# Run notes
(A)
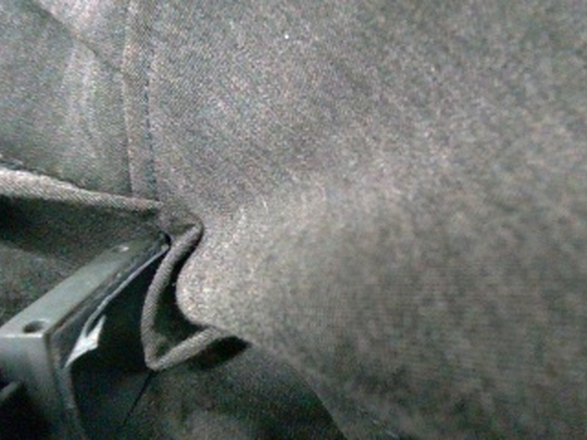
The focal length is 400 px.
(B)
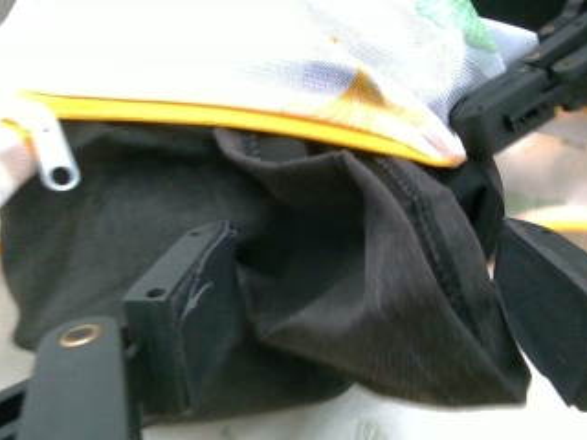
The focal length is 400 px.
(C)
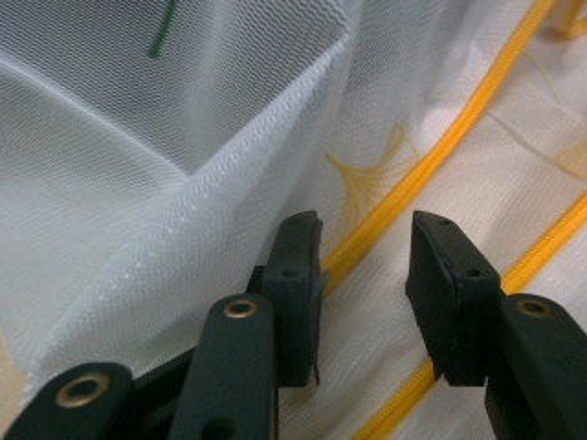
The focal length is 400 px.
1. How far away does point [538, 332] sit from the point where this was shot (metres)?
0.058 meters
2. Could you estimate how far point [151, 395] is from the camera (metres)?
0.066 meters
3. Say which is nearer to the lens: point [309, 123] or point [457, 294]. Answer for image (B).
Point [457, 294]
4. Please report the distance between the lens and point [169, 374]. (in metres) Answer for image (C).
0.068 meters
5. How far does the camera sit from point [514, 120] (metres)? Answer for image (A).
0.085 meters
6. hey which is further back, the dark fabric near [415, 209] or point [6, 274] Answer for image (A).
Point [6, 274]
